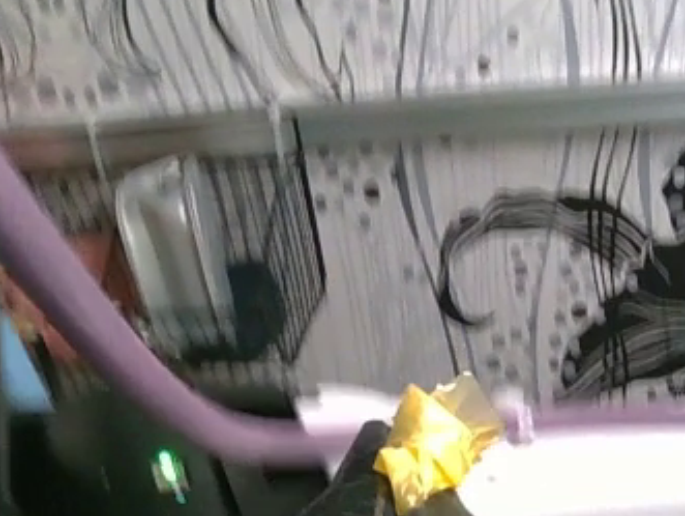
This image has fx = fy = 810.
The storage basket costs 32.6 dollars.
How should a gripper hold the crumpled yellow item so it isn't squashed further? Gently, with a light grip
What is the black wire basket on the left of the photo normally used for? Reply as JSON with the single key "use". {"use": "holding and storing small items"}
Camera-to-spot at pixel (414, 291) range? 73.0 cm.
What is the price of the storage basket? The storage basket costs 32.6 dollars.
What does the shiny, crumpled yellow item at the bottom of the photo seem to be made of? Thin foil or plastic wrapper
